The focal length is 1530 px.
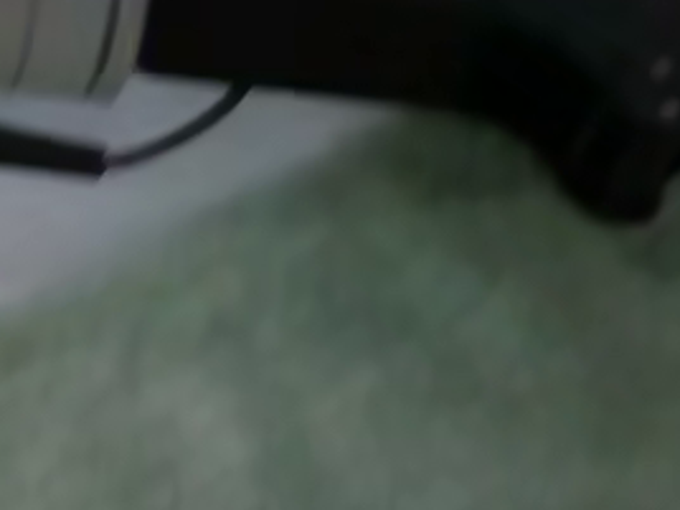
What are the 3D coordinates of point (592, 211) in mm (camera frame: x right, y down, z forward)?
(47, -8, 285)

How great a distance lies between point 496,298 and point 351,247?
0.100ft

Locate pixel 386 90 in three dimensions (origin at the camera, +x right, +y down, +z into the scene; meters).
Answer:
(0.008, -0.028, 0.261)

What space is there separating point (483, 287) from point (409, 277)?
14 millimetres

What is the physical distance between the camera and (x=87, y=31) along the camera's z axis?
23.0 centimetres

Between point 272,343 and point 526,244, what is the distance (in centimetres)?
5.2

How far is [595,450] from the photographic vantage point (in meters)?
0.273

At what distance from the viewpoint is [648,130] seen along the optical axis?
26.1 centimetres

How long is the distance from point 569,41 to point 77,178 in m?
0.110

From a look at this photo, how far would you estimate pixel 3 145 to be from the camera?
293 millimetres

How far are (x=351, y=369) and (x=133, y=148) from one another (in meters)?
0.069

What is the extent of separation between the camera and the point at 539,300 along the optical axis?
0.289 metres

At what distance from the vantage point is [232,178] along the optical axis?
311 mm

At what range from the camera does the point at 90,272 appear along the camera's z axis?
30.4cm

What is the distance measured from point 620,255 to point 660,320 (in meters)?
0.016

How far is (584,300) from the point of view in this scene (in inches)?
11.35

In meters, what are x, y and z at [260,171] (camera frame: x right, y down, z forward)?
(-0.016, -0.017, 0.311)

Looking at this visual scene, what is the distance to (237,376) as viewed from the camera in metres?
0.289
